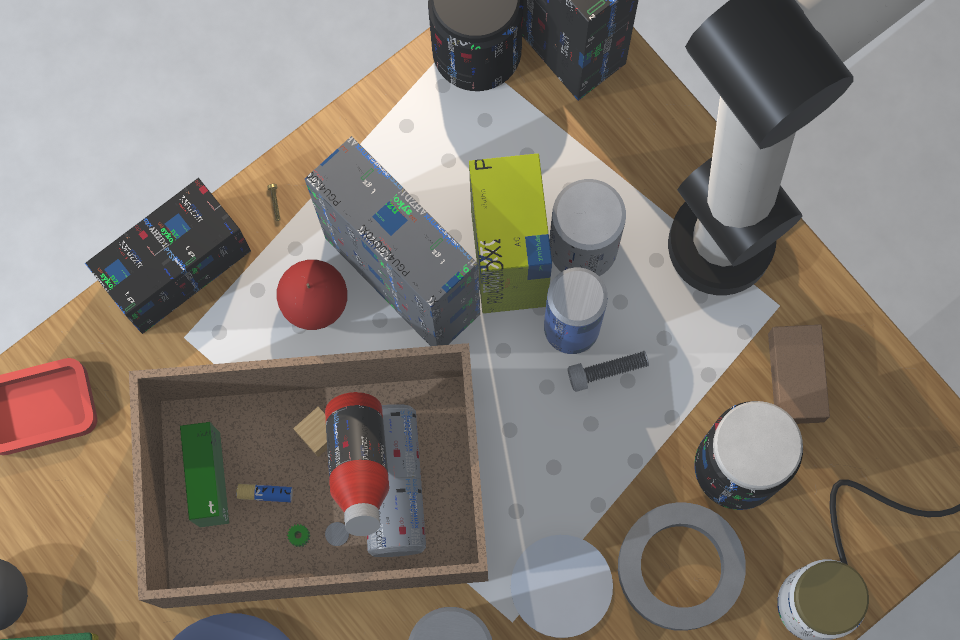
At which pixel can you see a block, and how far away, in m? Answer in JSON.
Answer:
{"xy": [313, 431], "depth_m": 1.696}

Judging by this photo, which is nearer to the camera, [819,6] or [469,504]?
[819,6]

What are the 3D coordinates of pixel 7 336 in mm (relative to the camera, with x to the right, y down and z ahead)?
(-648, 23, 2530)

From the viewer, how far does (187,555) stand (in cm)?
170.3

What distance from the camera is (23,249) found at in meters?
2.556

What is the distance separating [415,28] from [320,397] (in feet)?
3.326

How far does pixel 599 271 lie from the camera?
173.4 cm

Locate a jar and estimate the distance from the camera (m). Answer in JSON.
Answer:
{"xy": [748, 455], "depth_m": 1.580}

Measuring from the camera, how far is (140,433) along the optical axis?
161.3cm

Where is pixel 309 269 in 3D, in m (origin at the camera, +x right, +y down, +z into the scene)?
(-0.157, -0.047, 1.704)

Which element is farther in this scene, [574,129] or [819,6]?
[574,129]

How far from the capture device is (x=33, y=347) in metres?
1.750

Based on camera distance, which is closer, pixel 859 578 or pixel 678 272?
pixel 859 578

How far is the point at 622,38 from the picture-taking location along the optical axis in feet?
5.632

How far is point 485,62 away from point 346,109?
16.1 centimetres

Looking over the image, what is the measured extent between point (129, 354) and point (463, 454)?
331 mm

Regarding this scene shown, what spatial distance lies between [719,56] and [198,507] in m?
0.699

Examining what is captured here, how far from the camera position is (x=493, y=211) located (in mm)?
1599

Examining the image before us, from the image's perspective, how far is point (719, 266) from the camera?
172.4cm
